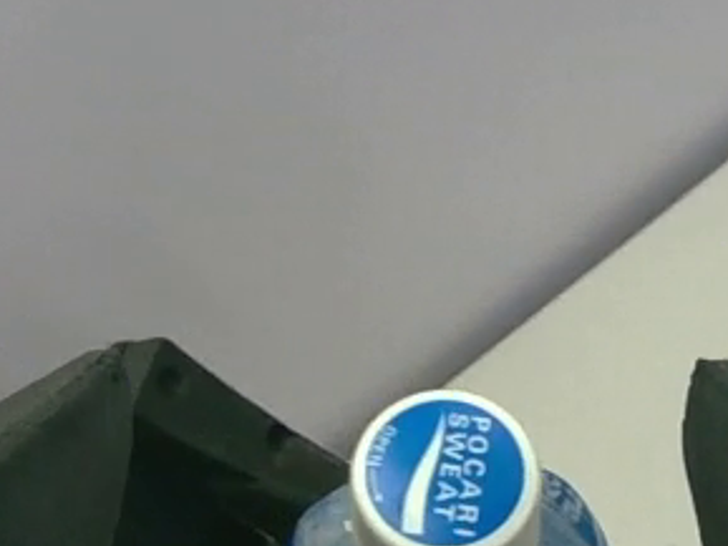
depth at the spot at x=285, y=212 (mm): 709
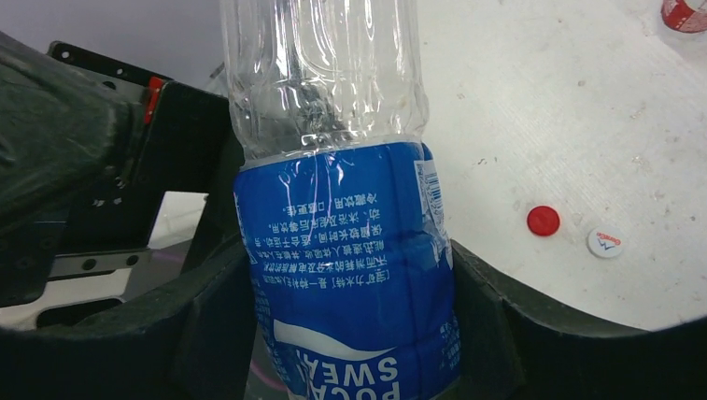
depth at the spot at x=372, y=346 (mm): 97
